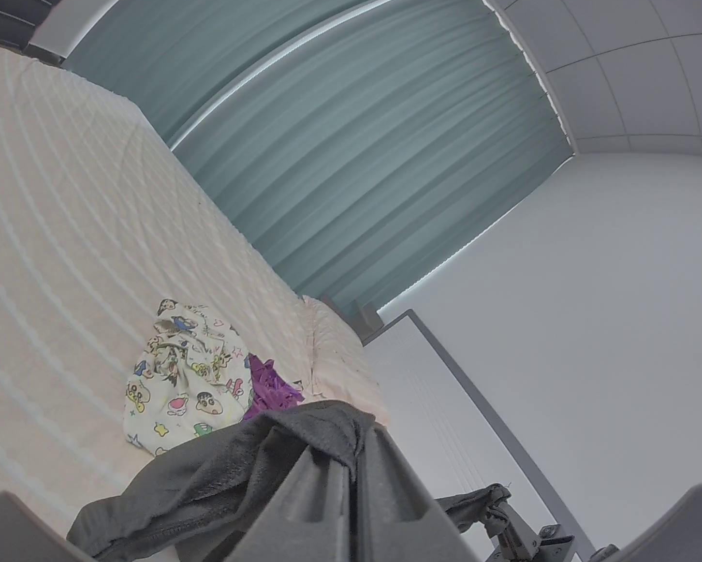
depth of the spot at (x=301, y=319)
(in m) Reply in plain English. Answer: 1.152 m, roughly.
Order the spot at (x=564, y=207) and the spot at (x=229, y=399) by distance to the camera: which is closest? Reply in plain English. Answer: The spot at (x=229, y=399).
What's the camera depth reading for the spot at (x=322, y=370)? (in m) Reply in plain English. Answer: Close to 0.856 m.
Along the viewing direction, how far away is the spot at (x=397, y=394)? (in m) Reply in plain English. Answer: 1.049 m.
